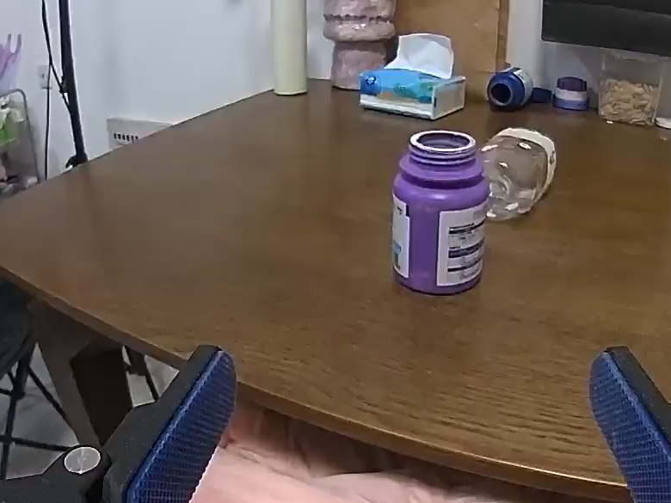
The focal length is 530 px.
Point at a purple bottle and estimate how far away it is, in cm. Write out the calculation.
Position in the image: (440, 224)
Edge pixels: (438, 295), (441, 130)
Span in pixels = sqrt((441 - 438)**2 + (295 - 130)**2) = 165 px
True span ~ 10.9 cm
Distance from the camera = focal length * true span / span in pixels = 530 * 10.9 / 165 = 35.0 cm
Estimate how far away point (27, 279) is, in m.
0.336
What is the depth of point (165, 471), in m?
0.072
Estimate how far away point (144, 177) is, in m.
0.538
